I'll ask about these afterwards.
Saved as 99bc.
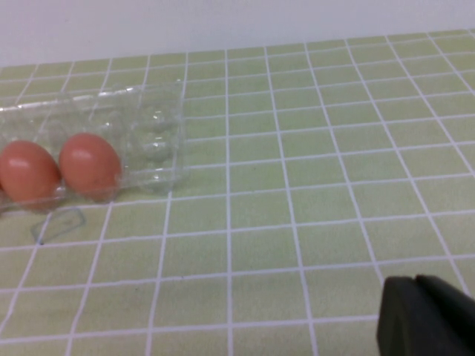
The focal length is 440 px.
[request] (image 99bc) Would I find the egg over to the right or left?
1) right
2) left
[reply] 2
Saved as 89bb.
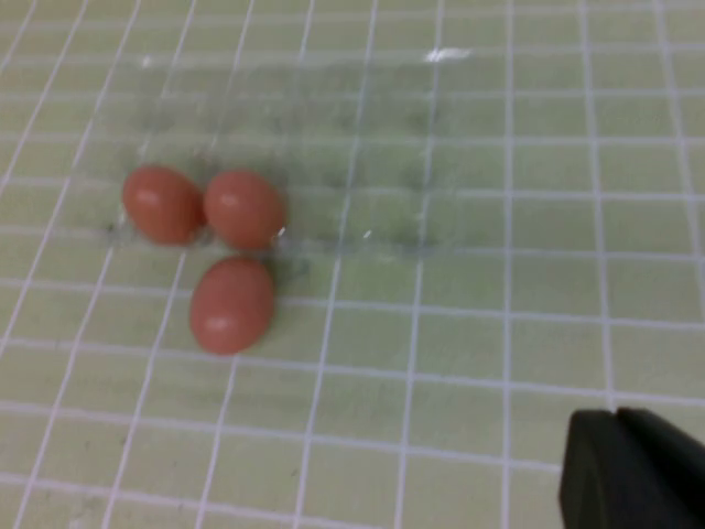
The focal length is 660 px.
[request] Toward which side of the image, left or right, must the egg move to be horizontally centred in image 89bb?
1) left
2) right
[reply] 2
